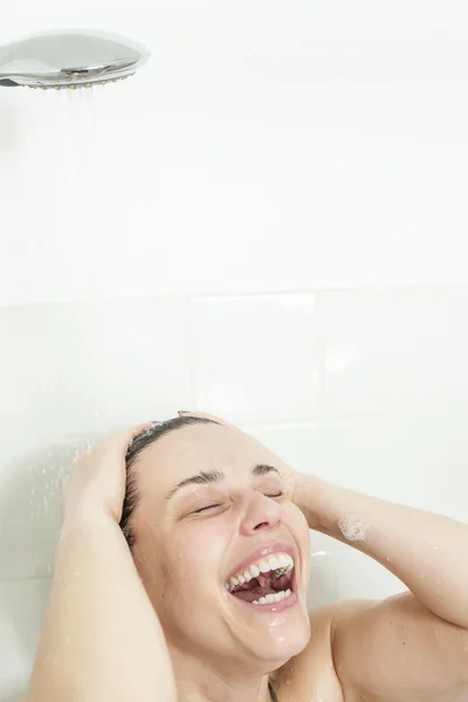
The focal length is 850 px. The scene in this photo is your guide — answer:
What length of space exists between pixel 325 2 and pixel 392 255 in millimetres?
401

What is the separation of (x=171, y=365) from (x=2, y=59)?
1.71 feet

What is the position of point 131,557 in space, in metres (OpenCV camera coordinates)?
(-0.11, 0.23, 0.95)

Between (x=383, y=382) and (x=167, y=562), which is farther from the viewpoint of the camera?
(x=383, y=382)

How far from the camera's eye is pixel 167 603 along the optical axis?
0.97 meters

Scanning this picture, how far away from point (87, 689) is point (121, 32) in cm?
92

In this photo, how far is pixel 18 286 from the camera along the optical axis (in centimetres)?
129

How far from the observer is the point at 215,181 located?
1.31 m

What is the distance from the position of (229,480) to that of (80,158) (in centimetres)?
57

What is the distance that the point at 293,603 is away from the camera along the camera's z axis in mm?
966

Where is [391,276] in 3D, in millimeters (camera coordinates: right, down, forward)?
(254, -120, 1367)

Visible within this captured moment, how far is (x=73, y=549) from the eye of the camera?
92 cm

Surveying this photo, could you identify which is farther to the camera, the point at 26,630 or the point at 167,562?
the point at 26,630

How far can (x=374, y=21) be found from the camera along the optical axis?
4.29 feet

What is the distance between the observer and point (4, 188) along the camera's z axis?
127 cm

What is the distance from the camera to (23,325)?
4.27 feet

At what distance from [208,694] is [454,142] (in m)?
0.91

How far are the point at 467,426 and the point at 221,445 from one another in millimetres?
551

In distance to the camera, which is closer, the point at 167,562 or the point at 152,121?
the point at 167,562

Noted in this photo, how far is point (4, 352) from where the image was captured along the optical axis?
1.30 m

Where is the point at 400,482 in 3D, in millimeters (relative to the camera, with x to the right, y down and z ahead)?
(277, 219, 1407)
